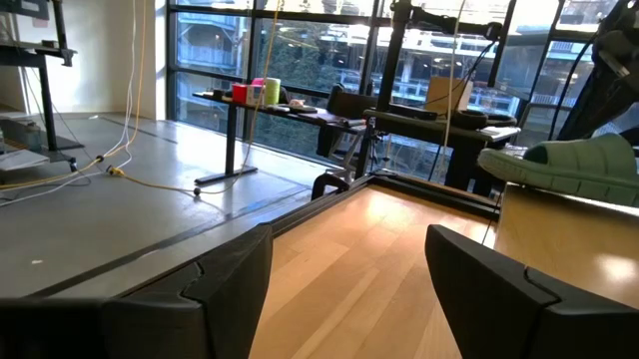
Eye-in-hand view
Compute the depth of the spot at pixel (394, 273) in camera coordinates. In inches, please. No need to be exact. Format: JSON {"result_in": 18}
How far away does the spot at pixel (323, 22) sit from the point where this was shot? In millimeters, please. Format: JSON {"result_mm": 3373}
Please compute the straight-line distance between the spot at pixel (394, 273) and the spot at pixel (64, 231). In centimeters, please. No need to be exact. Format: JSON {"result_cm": 210}
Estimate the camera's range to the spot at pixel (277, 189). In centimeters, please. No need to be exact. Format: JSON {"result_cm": 286}
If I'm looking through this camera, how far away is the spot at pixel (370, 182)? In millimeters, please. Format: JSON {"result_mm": 815}
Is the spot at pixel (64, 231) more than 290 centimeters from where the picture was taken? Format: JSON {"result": false}
